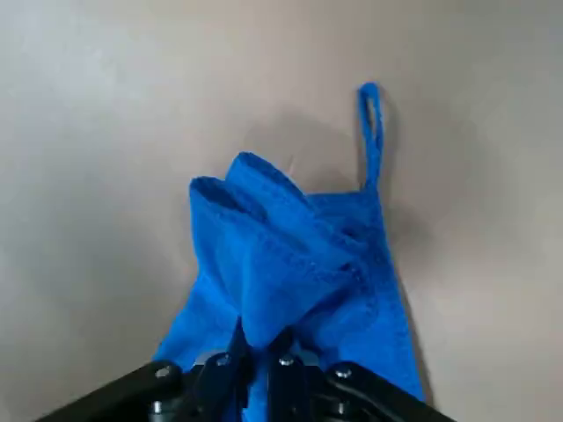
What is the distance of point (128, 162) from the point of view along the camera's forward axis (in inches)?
7.31

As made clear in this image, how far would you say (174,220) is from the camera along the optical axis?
0.604 ft

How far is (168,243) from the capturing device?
188mm

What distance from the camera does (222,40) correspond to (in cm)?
16.0

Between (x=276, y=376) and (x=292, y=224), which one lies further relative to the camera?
(x=292, y=224)

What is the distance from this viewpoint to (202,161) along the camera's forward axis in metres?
0.173

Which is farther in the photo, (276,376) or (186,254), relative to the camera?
(186,254)

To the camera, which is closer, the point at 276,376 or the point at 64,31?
the point at 276,376

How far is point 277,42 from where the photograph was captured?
15.4 centimetres

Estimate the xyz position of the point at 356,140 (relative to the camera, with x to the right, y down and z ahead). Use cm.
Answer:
(3.3, -3.2, 15.2)

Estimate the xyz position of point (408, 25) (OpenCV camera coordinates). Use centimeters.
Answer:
(5.2, -7.7, 13.8)

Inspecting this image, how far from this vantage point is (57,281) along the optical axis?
21.4 centimetres

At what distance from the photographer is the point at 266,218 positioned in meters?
0.131

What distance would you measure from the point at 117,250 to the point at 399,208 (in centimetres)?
15.8

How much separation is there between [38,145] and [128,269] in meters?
0.092

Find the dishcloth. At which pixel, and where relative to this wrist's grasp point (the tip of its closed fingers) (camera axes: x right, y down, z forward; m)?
(299, 263), offset (0.015, -0.036, -0.034)

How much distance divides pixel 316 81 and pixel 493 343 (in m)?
0.140

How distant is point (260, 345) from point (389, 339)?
0.187ft
